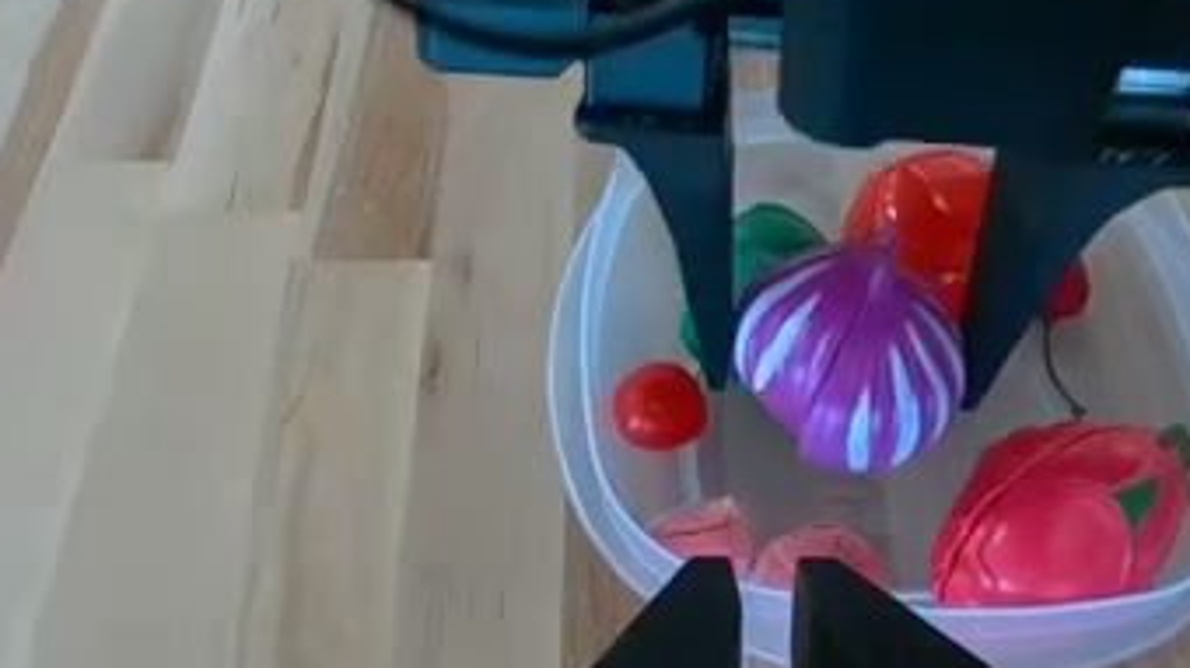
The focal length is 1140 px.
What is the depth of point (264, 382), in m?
0.337
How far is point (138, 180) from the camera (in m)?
0.381
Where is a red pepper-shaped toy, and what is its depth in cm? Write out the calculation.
Pixel: (1065, 519)
Edges: (953, 512), (1184, 512)
Apparent size = 1184 - 953 = 231 px
Actual size ≈ 5.4 cm
Distance from the camera = focal length × actual size / apparent size = 1140 × 5.4 / 231 = 26.6 cm
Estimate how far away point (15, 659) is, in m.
0.289
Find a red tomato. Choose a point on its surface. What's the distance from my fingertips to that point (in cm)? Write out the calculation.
Where the fingertips would meet: at (786, 618), depth ≈ 11.0 cm
Red tomato: at (659, 410), depth ≈ 31.1 cm
Ahead = object depth - fingertip depth = 31.1 - 11.0 = 20.1 cm
Right of the fingertips ≈ -1.6 cm
Down from the fingertips ≈ -2.2 cm
Total distance = √(ahead² + right² + down²) = √(20.1² + (-1.6)² + (-2.2)²) = 20.3 cm
